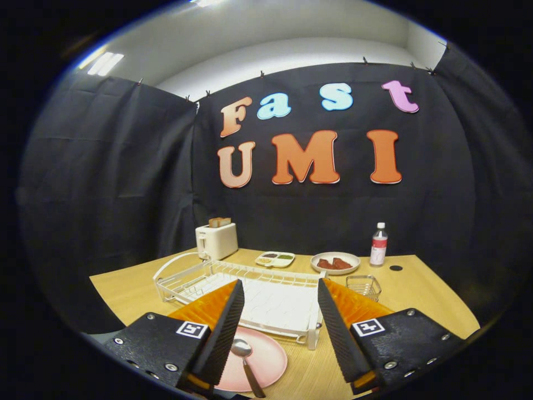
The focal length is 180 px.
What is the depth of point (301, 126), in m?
0.848
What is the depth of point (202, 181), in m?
1.126
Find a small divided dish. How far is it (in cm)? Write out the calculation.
Position in the image: (275, 259)
Edges: (256, 258), (294, 260)
Apparent size = √((294 - 256)² + (260 - 258)²) = 38 px
Physical size ≈ 15.2 cm
Depth = focal length × physical size / apparent size = 180 × 15.2 / 38 = 72.0 cm
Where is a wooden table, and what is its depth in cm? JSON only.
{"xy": [418, 294], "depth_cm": 32.3}
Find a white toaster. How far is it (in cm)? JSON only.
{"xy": [216, 240], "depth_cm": 68.5}
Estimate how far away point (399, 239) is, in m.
0.676
